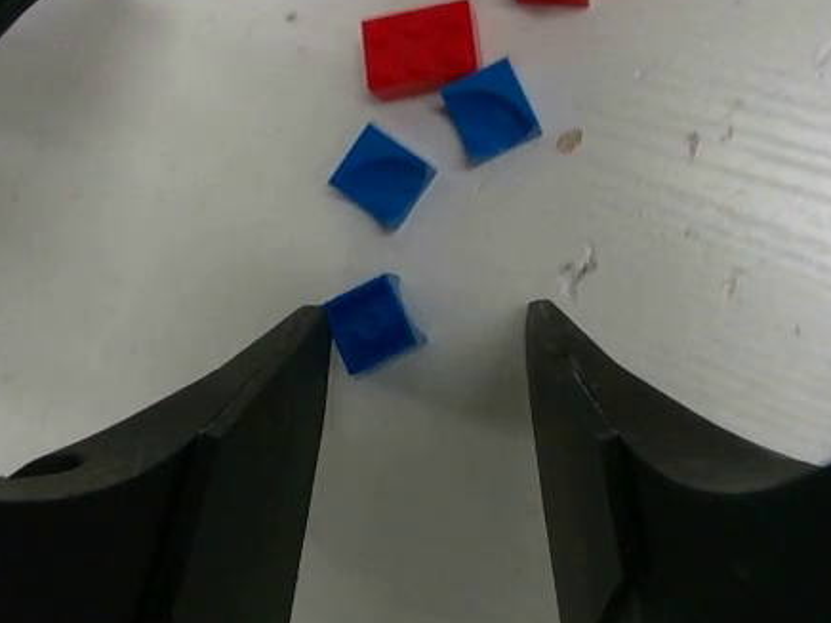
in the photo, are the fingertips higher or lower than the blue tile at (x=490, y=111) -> Lower
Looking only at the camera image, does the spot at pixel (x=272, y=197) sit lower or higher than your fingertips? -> Higher
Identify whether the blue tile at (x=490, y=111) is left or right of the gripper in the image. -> Right
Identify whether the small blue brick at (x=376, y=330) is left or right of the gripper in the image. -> Left
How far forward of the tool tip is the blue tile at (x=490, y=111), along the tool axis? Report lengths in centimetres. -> 3.5 centimetres
